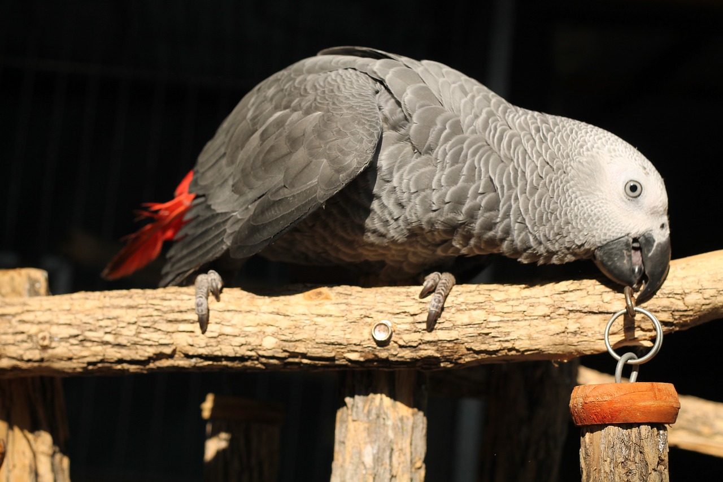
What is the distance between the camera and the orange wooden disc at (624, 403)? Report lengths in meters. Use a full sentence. The distance from the camera to the orange wooden disc at (624, 403) is 0.451 meters.
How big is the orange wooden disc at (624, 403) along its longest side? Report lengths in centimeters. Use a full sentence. The longest side of the orange wooden disc at (624, 403) is approximately 5.5 centimeters.
